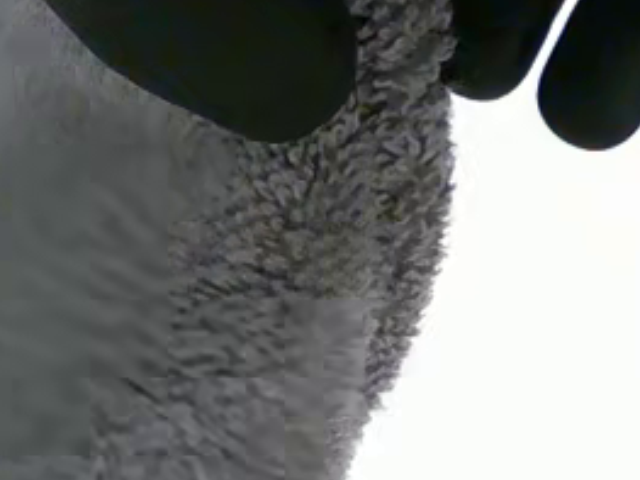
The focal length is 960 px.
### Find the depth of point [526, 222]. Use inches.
20.5 inches

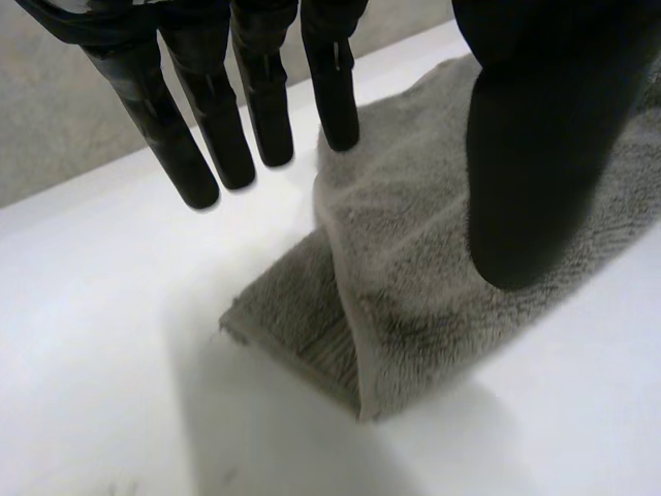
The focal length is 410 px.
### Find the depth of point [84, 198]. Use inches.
20.2 inches

